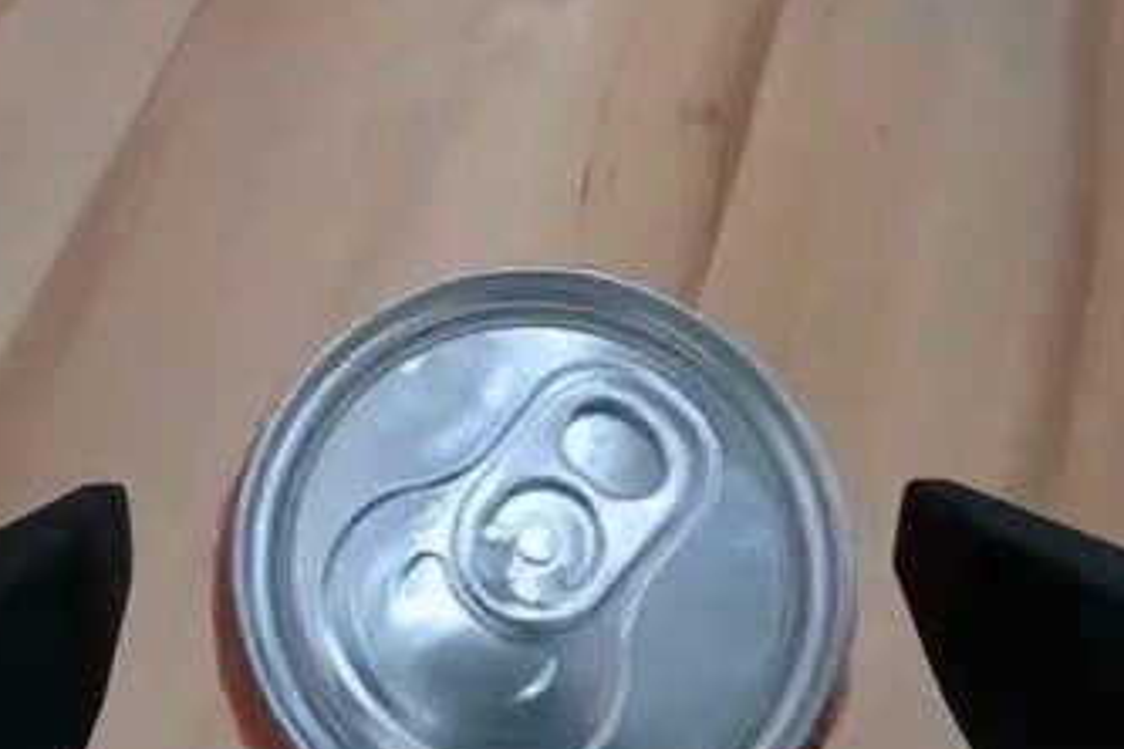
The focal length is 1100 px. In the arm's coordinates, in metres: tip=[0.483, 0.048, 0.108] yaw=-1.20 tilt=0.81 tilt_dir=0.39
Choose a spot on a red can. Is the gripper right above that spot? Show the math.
Red can: pixel (531, 605)
Going straight down, the gripper lands at: (532, 519)
Error right in the image: about -0.001 m
Error up in the image: about -0.011 m
Image right, in the arm's axes = (cos(yaw), sin(yaw)) = (cos(-1.20), sin(-1.20)) = (0.362, -0.932)
Image up, in the arm's axes = (-sin(yaw), cos(yaw)) = (0.932, 0.362)
Move = error right * image right + error up * image up = -0.001 * (0.362, -0.932) + (-0.011) * (0.932, 0.362) = (-0.011, -0.003) m
Target = tip + move = (0.483, 0.048) + (-0.011, -0.003) = (0.472, 0.045) m
Distance to move = sqrt((-0.011)^2 + (-0.003)^2) = 0.011 m
Lined up (within 0.02 m)? 0.011 < 0.02, so yes
